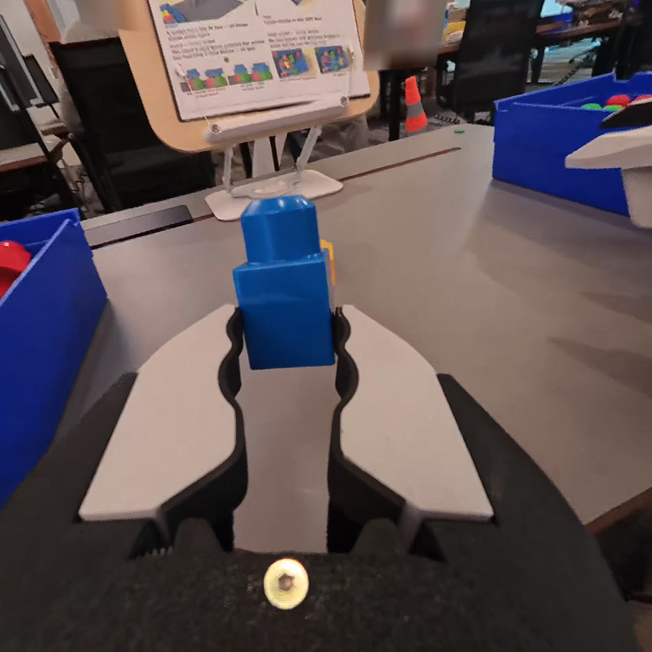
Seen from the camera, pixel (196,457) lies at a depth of 6.8 cm.
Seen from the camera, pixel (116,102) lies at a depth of 138.0 cm.
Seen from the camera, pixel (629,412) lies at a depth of 23.6 cm.
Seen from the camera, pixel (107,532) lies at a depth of 5.5 cm.
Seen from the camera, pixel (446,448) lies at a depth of 7.5 cm.
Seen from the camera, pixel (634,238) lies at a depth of 40.2 cm.
